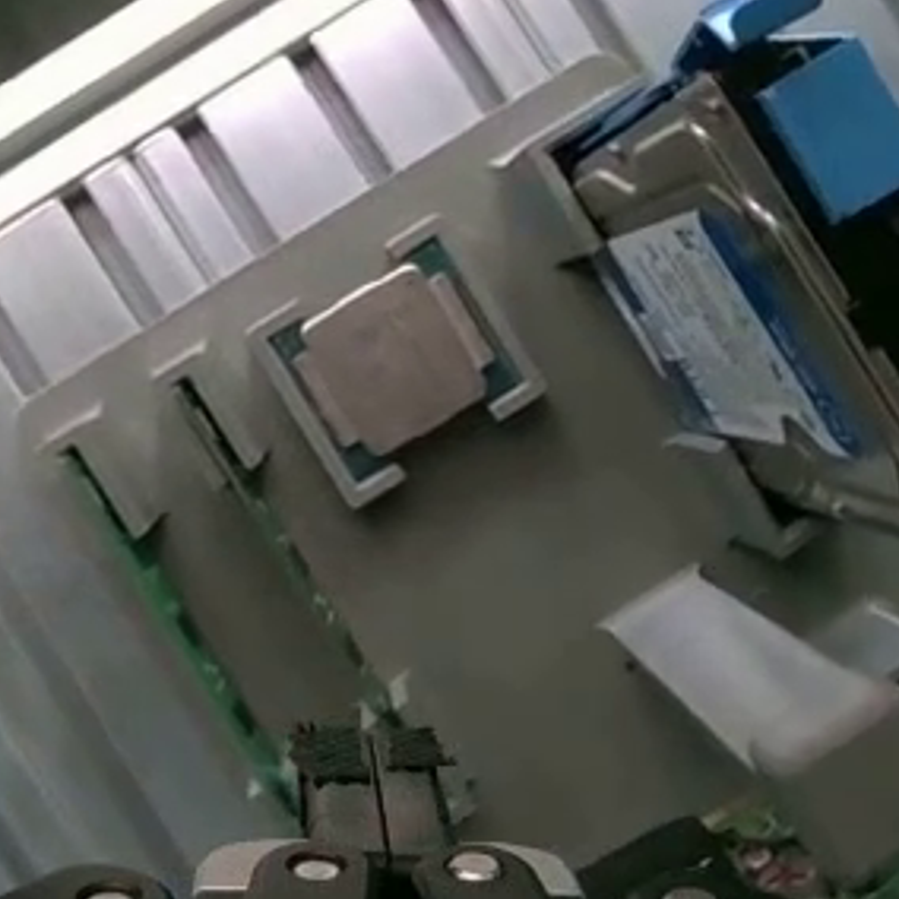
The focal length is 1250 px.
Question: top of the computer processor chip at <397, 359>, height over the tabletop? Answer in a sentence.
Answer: Its top is 0.023 m up.

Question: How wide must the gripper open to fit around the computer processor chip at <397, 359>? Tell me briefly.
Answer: 0.049 m, roughly.

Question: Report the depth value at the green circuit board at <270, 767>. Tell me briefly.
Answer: About 0.341 m.

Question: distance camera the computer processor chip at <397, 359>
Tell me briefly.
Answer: About 0.346 m.

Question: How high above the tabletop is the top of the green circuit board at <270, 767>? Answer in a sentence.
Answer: It reaches 0.030 m.

